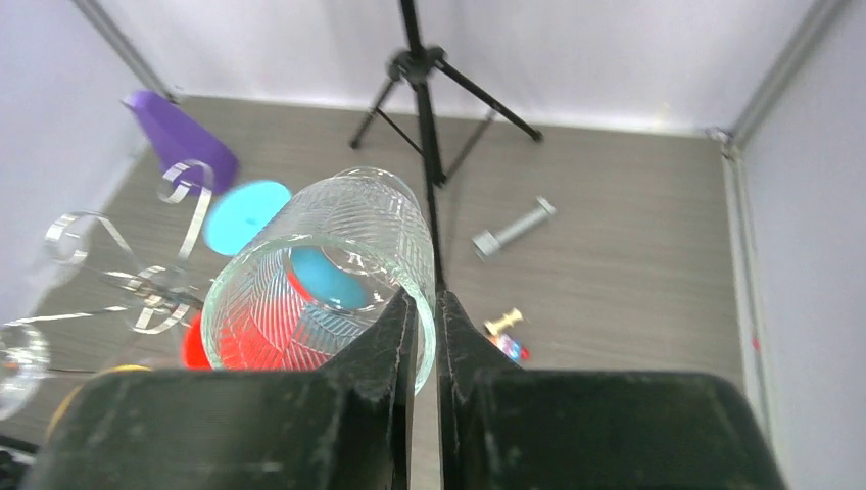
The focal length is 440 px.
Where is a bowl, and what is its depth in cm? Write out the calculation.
Position in the image: (317, 271)
Edge pixels: (291, 253), (358, 307)
Apparent span = sqrt((358 - 291)**2 + (307 - 253)**2) = 86 px
Actual span ~ 3.6 cm
Distance = focal length * actual span / apparent span = 440 * 3.6 / 86 = 18.4 cm
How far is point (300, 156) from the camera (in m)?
0.854
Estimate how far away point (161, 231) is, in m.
0.802
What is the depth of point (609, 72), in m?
0.726
